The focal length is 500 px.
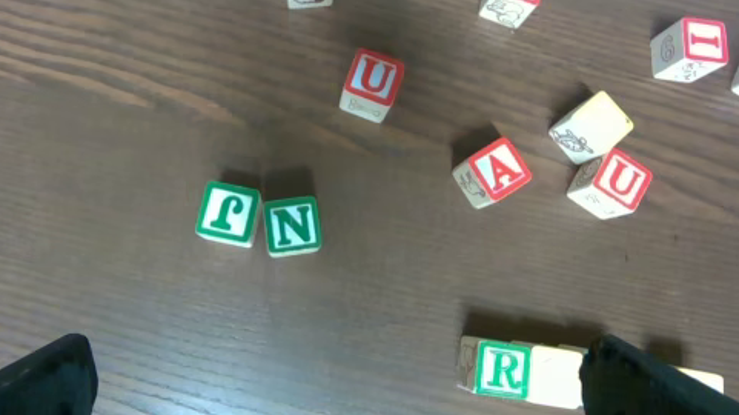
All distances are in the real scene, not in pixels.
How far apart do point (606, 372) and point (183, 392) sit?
250 mm

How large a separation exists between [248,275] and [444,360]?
0.417ft

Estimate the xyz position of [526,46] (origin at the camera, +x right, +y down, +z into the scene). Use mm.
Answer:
(107, -111, 347)

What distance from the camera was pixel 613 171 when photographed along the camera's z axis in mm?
308

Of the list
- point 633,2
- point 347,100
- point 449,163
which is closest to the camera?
point 347,100

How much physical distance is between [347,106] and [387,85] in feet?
0.103

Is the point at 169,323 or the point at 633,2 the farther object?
the point at 633,2

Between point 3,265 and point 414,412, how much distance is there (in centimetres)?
25.2

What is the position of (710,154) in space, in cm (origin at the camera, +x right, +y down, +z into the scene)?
(23.3, -3.7, 35.6)

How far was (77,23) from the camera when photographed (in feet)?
0.986

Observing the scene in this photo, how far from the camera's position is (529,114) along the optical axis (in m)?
0.339

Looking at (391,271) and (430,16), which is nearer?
(391,271)

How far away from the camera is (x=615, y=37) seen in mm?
360

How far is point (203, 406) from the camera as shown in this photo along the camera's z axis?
0.278 meters

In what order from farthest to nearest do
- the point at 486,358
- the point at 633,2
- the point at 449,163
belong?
the point at 633,2 → the point at 449,163 → the point at 486,358

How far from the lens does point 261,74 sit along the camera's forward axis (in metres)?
0.314

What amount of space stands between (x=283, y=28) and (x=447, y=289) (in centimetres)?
19.8

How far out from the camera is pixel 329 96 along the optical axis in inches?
12.56

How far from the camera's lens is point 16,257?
0.273 meters

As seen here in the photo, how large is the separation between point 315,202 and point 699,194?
0.261 meters

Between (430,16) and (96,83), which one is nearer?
(96,83)

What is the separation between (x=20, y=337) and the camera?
0.268 m

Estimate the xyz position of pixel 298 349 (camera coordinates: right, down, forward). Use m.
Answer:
(-0.042, 0.083, 0.291)
